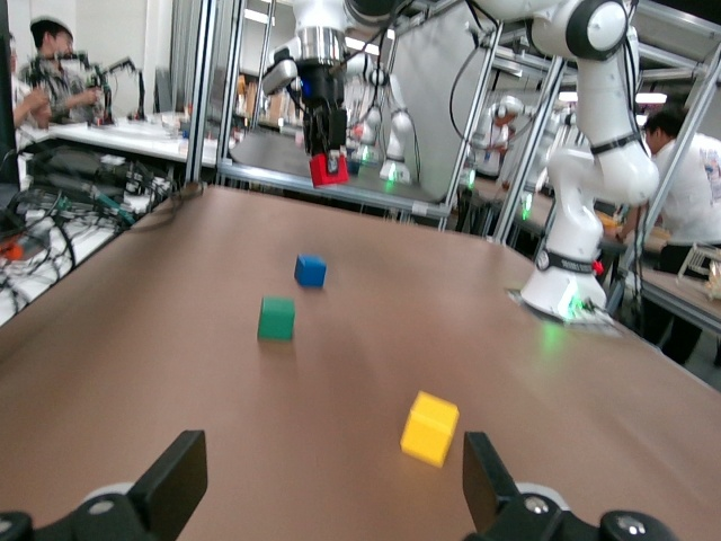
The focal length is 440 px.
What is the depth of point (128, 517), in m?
0.100
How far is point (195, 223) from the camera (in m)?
1.117
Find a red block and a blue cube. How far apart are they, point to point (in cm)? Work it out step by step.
Red block: pixel (319, 174), depth ≈ 70.7 cm
Blue cube: pixel (310, 271), depth ≈ 89.1 cm
Gap in the image plane ≈ 15.9 cm
Depth gap = 89.1 - 70.7 = 18.4 cm
Straight-line distance = √(gap in the image plane² + depth gap²) = √(15.9² + 18.4²) = 24.3 cm
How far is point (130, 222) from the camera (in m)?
1.018
